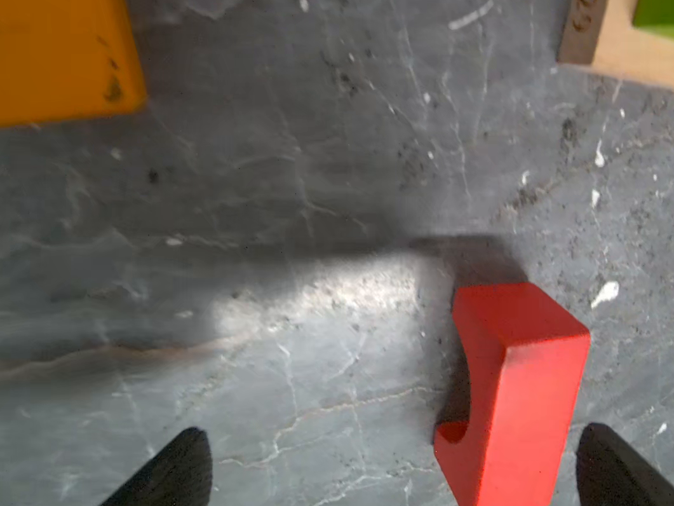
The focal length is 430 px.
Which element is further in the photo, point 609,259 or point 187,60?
point 609,259

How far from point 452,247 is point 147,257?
82 mm

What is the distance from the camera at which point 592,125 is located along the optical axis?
12.2 centimetres

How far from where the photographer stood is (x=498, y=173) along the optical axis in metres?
0.121

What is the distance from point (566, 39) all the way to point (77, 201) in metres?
0.128

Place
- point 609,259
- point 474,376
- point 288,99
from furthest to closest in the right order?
point 609,259 → point 474,376 → point 288,99

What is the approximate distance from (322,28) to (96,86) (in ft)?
0.156

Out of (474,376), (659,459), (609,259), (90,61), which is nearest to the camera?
(90,61)

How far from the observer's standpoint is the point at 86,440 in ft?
0.413

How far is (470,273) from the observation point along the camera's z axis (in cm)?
13.2

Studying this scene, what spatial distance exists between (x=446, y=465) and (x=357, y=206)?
0.289 feet

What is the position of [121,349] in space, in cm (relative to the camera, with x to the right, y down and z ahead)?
(-5.3, 2.2, 11.8)

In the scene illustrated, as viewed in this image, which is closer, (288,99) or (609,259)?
(288,99)

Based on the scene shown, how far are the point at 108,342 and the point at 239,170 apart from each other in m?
0.051

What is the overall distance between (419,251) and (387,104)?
0.042 m

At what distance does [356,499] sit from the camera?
15.7 centimetres

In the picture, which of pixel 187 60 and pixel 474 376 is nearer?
pixel 187 60

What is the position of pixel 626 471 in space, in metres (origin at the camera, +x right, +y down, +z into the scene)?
(0.053, 0.037, 0.074)

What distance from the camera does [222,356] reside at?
12.5 centimetres

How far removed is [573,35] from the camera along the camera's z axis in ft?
0.342

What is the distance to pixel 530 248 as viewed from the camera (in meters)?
0.134

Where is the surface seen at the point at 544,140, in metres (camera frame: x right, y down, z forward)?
(0.063, -0.032, 0.120)

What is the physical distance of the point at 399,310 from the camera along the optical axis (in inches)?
5.18
